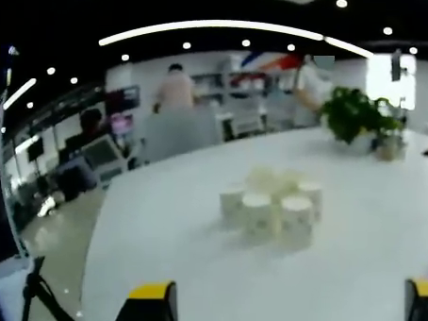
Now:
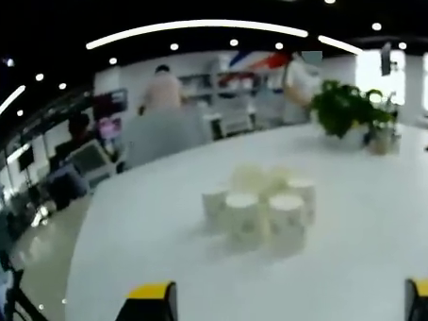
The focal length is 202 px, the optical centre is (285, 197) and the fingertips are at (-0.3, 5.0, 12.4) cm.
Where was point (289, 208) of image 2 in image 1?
[299, 209]
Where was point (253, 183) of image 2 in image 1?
[266, 185]
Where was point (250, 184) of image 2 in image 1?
[263, 186]
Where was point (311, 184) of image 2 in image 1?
[319, 187]
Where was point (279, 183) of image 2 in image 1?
[291, 186]
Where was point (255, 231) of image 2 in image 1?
[267, 228]
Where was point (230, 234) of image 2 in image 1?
[245, 229]
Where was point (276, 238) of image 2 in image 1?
[286, 234]
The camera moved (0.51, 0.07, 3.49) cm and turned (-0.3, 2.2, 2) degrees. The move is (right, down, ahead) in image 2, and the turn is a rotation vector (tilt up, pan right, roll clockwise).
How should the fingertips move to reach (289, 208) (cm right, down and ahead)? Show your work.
In image 1: (299, 209)
Lens distortion: small
With the camera's turn undone = (299, 209) rotated by (0.3, -2.2, -2) degrees = (292, 208)
Parallax in x = 292 - 289 = 3 px, too small to triangulate
Depth ≈ 28.5 cm
Right of the camera = (x - centre x) * depth / focal length = (289 - 285) * 28.5 / 202 = 0.6 cm
Down from the camera = (y - centre y) * depth / focal length = (208 - 197) * 28.5 / 202 = 1.6 cm
Offset = (right, down, depth) - fingertips = (0.6, 1.6, 28.5) - (-0.3, 5.0, 12.4) = (0.9, -3.4, 16.1) cm
Would the fingertips close on that exact spot? no
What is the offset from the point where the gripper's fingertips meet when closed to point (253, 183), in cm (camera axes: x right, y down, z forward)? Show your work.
In image 1: (266, 185)
Lens distortion: small
With the camera's turn undone = (266, 185) rotated by (0.3, -2.2, -2) degrees = (258, 185)
Parallax in x = 258 - 253 = 5 px, too small to triangulate
Depth ≈ 36.4 cm
Right of the camera ≈ -6.0 cm
Down from the camera ≈ -2.5 cm
Offset = (right, down, depth) - fingertips = (-6.0, -2.5, 36.4) - (-0.3, 5.0, 12.4) = (-5.7, -7.5, 24.0) cm
Would the fingertips close on that exact spot? no
